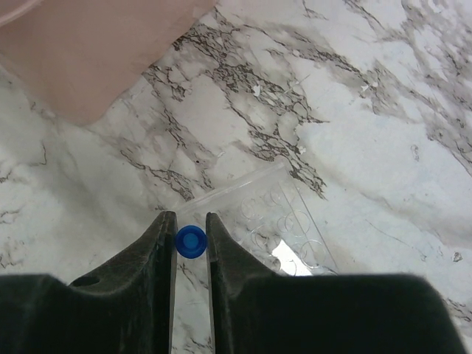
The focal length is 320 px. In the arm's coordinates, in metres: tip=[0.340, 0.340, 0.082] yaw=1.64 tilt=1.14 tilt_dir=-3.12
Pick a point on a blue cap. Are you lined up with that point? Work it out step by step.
Blue cap: at (190, 239)
Going straight down, the gripper lands at: (185, 233)
Error right in the image ≈ -0.002 m
Error up in the image ≈ -0.011 m
Image right, in the arm's axes = (cos(yaw), sin(yaw)) = (cos(1.64), sin(1.64)) = (-0.069, 0.998)
Image up, in the arm's axes = (-sin(yaw), cos(yaw)) = (-0.998, -0.069)
Move = error right * image right + error up * image up = -0.002 * (-0.069, 0.998) + (-0.011) * (-0.998, -0.069) = (0.011, -0.001) m
Target = tip + move = (0.340, 0.340) + (0.011, -0.001) = (0.351, 0.339) m
Distance to move = sqrt(0.011^2 + (-0.001)^2) = 0.011 m
Lined up (within 0.02 m)? 0.011 < 0.02, so yes
